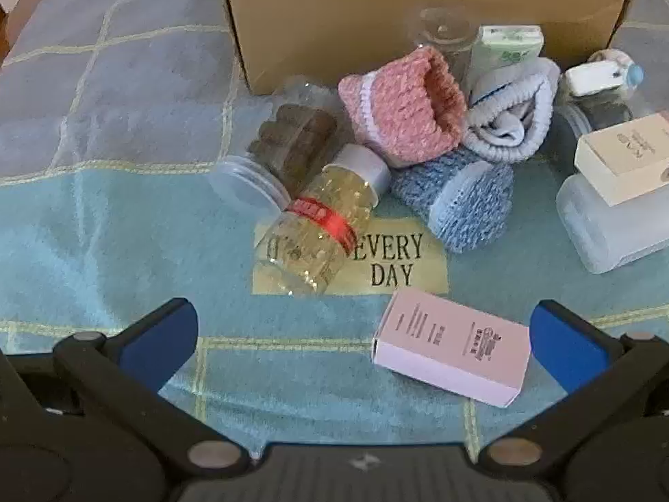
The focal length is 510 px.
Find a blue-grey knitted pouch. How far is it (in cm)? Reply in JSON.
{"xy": [460, 203], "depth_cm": 29.2}
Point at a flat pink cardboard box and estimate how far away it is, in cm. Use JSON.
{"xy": [450, 346], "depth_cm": 25.1}
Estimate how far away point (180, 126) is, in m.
0.369
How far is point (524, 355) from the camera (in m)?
0.249
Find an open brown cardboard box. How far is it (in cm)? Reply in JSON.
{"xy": [336, 22], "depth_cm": 33.0}
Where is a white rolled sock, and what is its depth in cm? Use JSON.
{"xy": [515, 114], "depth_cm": 31.7}
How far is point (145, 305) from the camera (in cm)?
29.4
